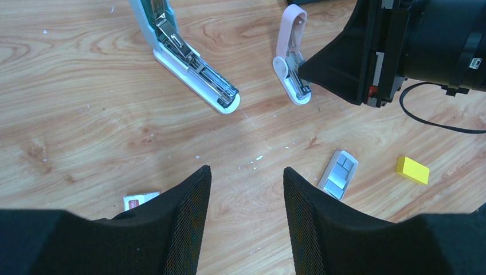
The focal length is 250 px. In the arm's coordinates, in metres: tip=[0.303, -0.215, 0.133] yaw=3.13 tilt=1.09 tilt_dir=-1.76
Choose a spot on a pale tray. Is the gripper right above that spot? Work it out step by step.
Pale tray: pixel (339, 173)
Going straight down, the gripper lands at: (209, 177)
Gap right in the image ≈ 0.159 m
Gap up in the image ≈ 0.009 m
Image right, in the arm's axes = (cos(yaw), sin(yaw)) = (cos(3.13), sin(3.13)) = (-1.000, 0.012)
Image up, in the arm's axes = (-sin(yaw), cos(yaw)) = (-0.012, -1.000)
Move = gap right * image right + gap up * image up = 0.159 * (-1.000, 0.012) + 0.009 * (-0.012, -1.000) = (-0.159, -0.007) m
Goal = tip + move = (0.303, -0.215) + (-0.159, -0.007) = (0.144, -0.222) m
Distance to move = sqrt((-0.159)^2 + (-0.007)^2) = 0.159 m
Lined up (within 0.02 m)? 0.159 >= 0.02, so no
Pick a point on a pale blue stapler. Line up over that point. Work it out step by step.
Pale blue stapler: pixel (194, 69)
Going straight down, the gripper lands at: (209, 177)
Gap right in the image ≈ -0.026 m
Gap up in the image ≈ 0.105 m
Image right, in the arm's axes = (cos(yaw), sin(yaw)) = (cos(3.13), sin(3.13)) = (-1.000, 0.012)
Image up, in the arm's axes = (-sin(yaw), cos(yaw)) = (-0.012, -1.000)
Move = gap right * image right + gap up * image up = -0.026 * (-1.000, 0.012) + 0.105 * (-0.012, -1.000) = (0.025, -0.105) m
Goal = tip + move = (0.303, -0.215) + (0.025, -0.105) = (0.328, -0.320) m
Distance to move = sqrt(0.025^2 + (-0.105)^2) = 0.108 m
Lined up to begin with (within 0.02 m)? 0.108 >= 0.02, so no
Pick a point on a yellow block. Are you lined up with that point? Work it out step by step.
Yellow block: pixel (412, 170)
Going straight down, the gripper lands at: (209, 177)
Gap right in the image ≈ 0.287 m
Gap up in the image ≈ 0.017 m
Image right, in the arm's axes = (cos(yaw), sin(yaw)) = (cos(3.13), sin(3.13)) = (-1.000, 0.012)
Image up, in the arm's axes = (-sin(yaw), cos(yaw)) = (-0.012, -1.000)
Move = gap right * image right + gap up * image up = 0.287 * (-1.000, 0.012) + 0.017 * (-0.012, -1.000) = (-0.287, -0.014) m
Goal = tip + move = (0.303, -0.215) + (-0.287, -0.014) = (0.016, -0.229) m
Distance to move = sqrt((-0.287)^2 + (-0.014)^2) = 0.287 m
Lined up (within 0.02 m)? 0.287 >= 0.02, so no
